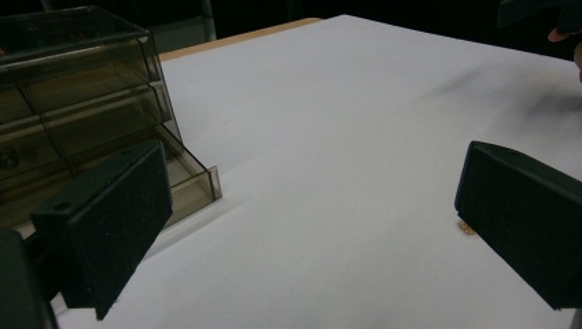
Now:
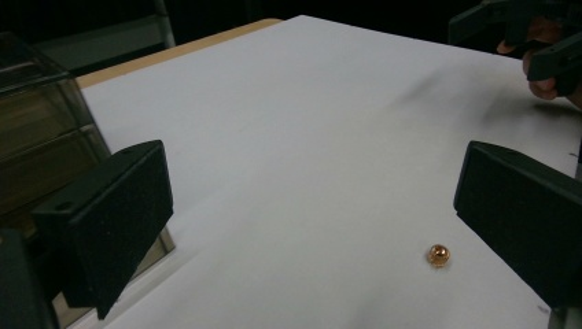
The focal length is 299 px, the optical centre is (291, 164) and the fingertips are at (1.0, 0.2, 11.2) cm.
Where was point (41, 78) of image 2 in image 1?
[125, 34]
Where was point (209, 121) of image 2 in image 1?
[253, 99]
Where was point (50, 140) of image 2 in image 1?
[122, 90]
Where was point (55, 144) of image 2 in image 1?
[127, 95]
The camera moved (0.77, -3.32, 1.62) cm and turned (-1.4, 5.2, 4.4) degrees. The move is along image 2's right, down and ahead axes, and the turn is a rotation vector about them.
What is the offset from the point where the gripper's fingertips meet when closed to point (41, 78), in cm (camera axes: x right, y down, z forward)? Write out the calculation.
In image 1: (125, 34)
Lens distortion: small
With the camera's turn undone = (125, 34) rotated by (1.4, -5.2, -4.4) degrees = (75, 32)
Disparity in y = 32 − 78 = -46 px
Pixels from centre = 32 − 164 = -132 px
Depth = (focal length × move down − pixels from centre × move ahead) ÷ disparity = (299 × (-3.32) − (-132) × 1.62) ÷ (-46) = (-992.68 − (-213.84)) ÷ (-46) = -778.84 ÷ (-46) = 16.9 cm
Right of the camera ≈ -14.3 cm
Down from the camera ≈ -4.9 cm
From the fingertips = (right, down, depth) − fingertips = (-14.3, -4.9, 16.9) − (1.0, 0.2, 11.2) = (-15.3, -5.1, 5.7) cm
Between the fingers? no
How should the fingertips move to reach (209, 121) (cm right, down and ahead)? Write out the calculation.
In image 1: (253, 99)
Lens distortion: small
With the camera's turn undone = (253, 99) rotated by (1.4, -5.2, -4.4) degrees = (219, 94)
Disparity in y = 94 − 121 = -27 px
Pixels from centre = 94 − 164 = -70 px
Depth = (focal length × move down − pixels from centre × move ahead) ÷ disparity = (299 × (-3.32) − (-70) × 1.62) ÷ (-27) = (-992.68 − (-113.4)) ÷ (-27) = -879.28 ÷ (-27) = 32.6 cm
Right of the camera = (x − centre x) × depth ÷ focal length = (209 − 291) × 32.6 ÷ 299 = -8.9 cm
Down from the camera = (y − centre y) × depth ÷ focal length = (121 − 164) × 32.6 ÷ 299 = -4.7 cm
From the fingertips = (right, down, depth) − fingertips = (-8.9, -4.7, 32.6) − (1.0, 0.2, 11.2) = (-9.9, -4.9, 21.4) cm
Between the fingers? no
